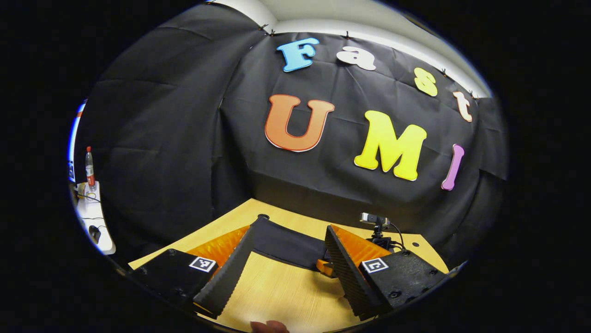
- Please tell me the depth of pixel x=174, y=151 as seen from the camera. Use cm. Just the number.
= 45.8
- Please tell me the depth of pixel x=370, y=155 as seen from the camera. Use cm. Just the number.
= 55.6
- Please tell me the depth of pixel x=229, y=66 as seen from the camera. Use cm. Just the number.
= 54.8
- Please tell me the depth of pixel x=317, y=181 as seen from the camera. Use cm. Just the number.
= 61.3
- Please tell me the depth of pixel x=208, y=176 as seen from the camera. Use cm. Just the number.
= 66.1
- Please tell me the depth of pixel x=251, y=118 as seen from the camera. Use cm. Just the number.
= 62.5
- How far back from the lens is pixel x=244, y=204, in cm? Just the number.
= 66.9
